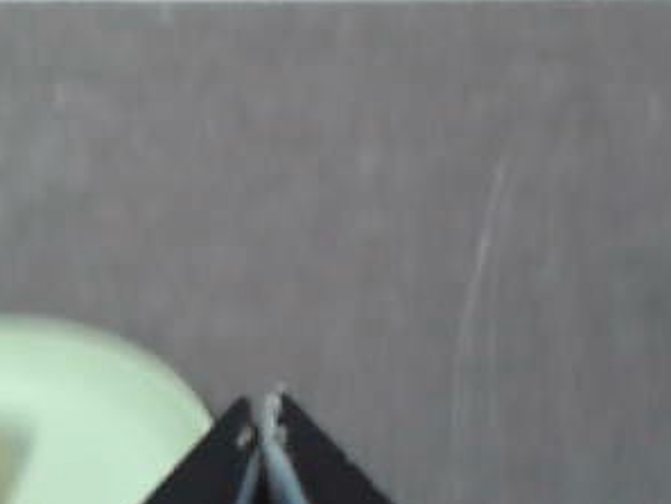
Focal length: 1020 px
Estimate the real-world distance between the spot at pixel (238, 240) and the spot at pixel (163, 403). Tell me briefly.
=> About 14.2 centimeters apart.
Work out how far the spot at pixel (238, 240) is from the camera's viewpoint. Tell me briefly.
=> Estimated at 48.1 centimeters.
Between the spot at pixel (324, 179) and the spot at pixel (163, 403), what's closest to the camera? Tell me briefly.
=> That would be the spot at pixel (163, 403).
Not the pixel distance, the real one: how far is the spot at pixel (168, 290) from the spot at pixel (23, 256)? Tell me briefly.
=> roughly 7.8 centimeters
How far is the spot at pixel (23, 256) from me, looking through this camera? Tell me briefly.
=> Roughly 47.0 centimeters from the viewpoint.
